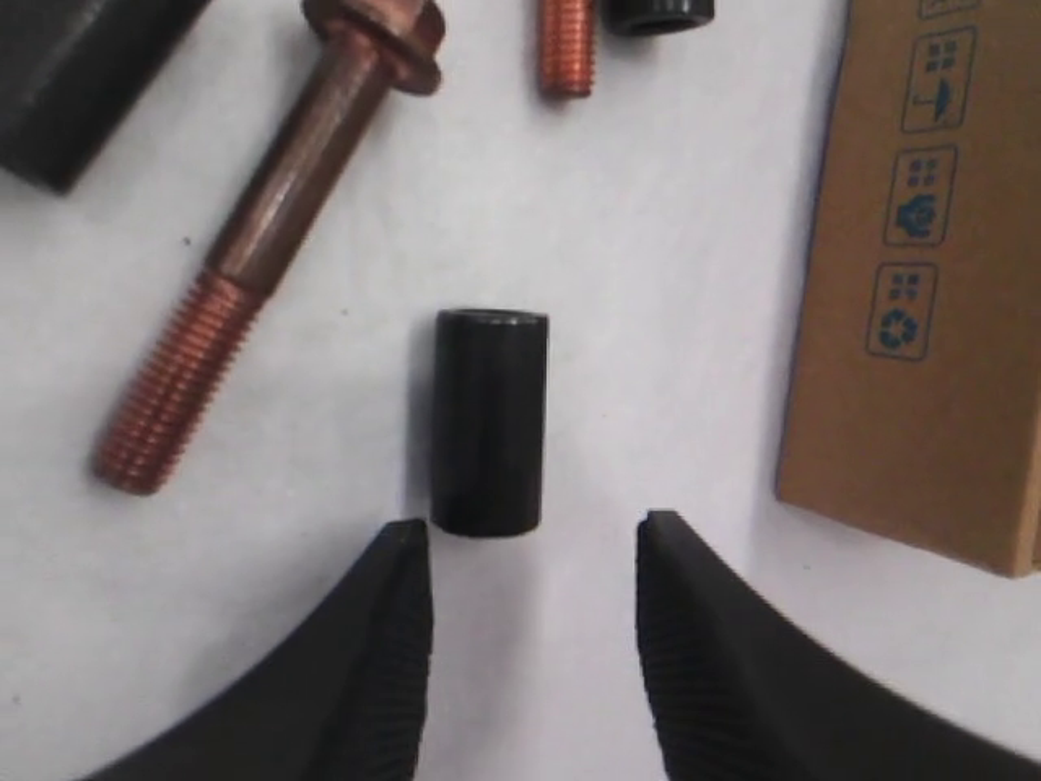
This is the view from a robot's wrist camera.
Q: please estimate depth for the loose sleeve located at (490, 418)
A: ~12.1 centimeters
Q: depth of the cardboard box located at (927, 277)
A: ~15.2 centimeters
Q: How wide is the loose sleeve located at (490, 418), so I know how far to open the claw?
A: ~1.8 centimeters
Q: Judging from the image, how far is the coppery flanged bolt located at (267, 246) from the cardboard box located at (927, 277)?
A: ~11.9 centimeters
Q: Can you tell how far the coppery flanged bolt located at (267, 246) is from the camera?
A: ~10.3 centimeters
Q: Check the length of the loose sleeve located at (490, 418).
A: ~3.5 centimeters
